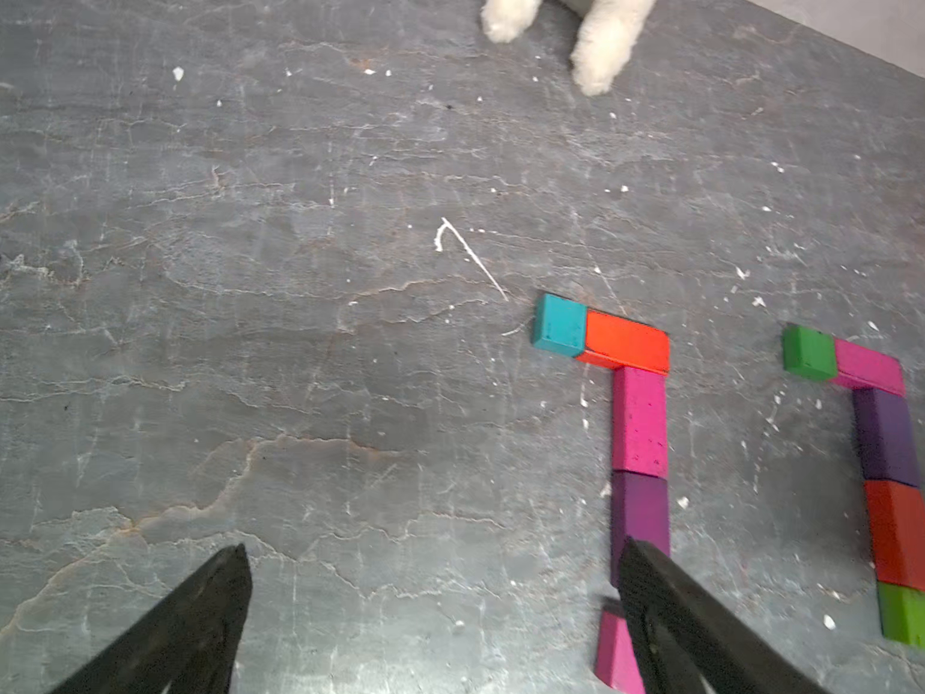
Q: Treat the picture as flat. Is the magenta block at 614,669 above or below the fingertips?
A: below
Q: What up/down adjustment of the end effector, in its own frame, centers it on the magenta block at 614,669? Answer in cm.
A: down: 15cm
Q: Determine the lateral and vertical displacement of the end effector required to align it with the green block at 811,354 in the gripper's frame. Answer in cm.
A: right: 27cm; down: 5cm
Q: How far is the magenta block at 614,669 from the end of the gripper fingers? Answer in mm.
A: about 183mm
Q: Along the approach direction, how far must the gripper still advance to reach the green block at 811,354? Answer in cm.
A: about 19cm
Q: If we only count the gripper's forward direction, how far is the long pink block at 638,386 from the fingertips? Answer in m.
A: about 0.16m
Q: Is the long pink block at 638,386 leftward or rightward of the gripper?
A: right
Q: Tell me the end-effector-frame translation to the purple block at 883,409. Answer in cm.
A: right: 32cm; down: 8cm; forward: 18cm
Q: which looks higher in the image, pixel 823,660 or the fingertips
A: the fingertips
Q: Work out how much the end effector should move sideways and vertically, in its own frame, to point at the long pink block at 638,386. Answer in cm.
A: right: 13cm; down: 5cm
